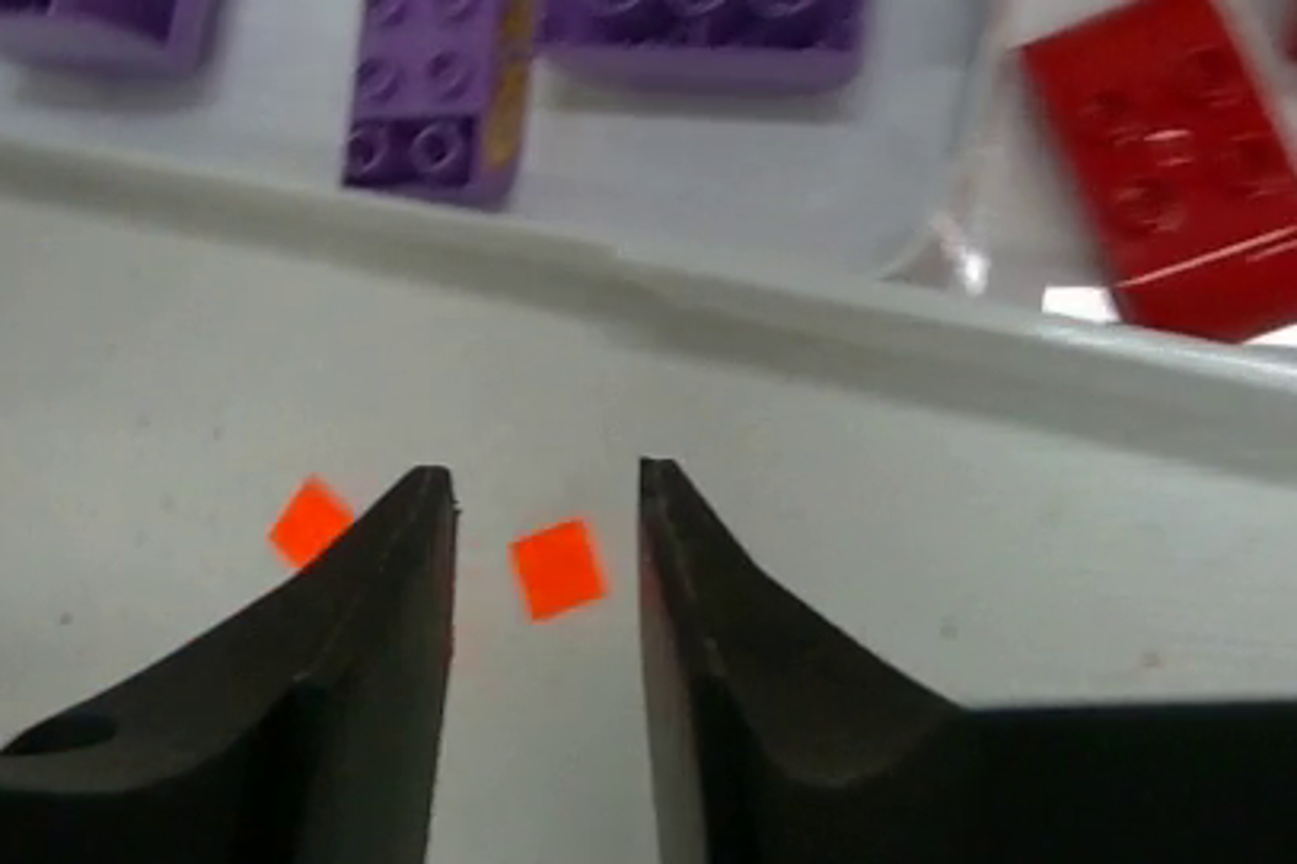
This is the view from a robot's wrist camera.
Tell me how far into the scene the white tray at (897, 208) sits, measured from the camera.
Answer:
23.3 cm
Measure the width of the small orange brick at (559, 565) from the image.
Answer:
1.6 cm
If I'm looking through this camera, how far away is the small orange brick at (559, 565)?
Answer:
24.8 cm
